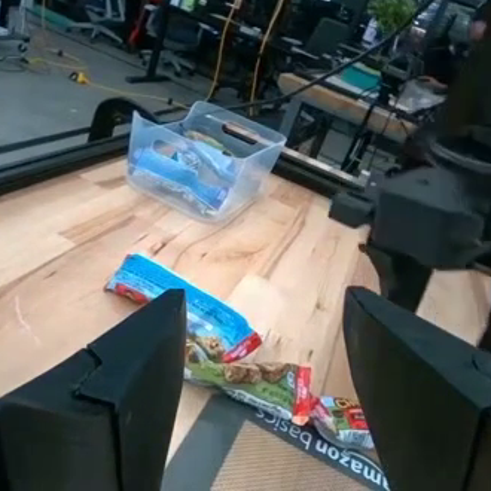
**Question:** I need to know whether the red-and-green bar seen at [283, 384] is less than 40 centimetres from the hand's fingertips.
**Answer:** yes

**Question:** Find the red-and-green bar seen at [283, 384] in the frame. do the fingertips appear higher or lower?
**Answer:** The fingertips are higher in the frame.

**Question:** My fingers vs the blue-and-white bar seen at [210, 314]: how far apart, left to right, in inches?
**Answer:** About 0.8 inches to the left.

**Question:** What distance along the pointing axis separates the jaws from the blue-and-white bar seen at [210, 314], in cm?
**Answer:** Around 20.5 centimetres forward.

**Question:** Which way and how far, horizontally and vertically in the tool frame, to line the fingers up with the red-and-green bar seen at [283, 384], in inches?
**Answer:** It's 1.1 inches to the right and 5.8 inches down in the gripper's frame.

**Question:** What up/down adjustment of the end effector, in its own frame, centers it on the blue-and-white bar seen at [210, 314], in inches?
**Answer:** You'd move 4.7 inches down.

